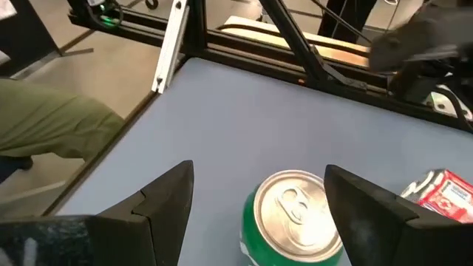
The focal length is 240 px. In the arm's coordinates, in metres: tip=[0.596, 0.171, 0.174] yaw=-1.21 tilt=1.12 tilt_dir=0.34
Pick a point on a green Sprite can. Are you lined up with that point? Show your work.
Green Sprite can: pixel (290, 236)
Going straight down, the gripper lands at: (253, 214)
Offset right in the picture ≈ 0.020 m
Offset up in the picture ≈ -0.012 m
Picture right, in the arm's axes = (cos(yaw), sin(yaw)) = (cos(-1.21), sin(-1.21)) = (0.353, -0.936)
Picture up, in the arm's axes = (-sin(yaw), cos(yaw)) = (0.936, 0.353)
Move = offset right × picture right + offset up × picture up = 0.020 × (0.353, -0.936) + (-0.012) × (0.936, 0.353) = (-0.004, -0.023) m
Goal = tip + move = (0.596, 0.171) + (-0.004, -0.023) = (0.592, 0.148) m
Length of the move = √((-0.004)² + (-0.023)²) = 0.023 m
Lined up (within 0.02 m)? 0.023 ≥ 0.02, so no
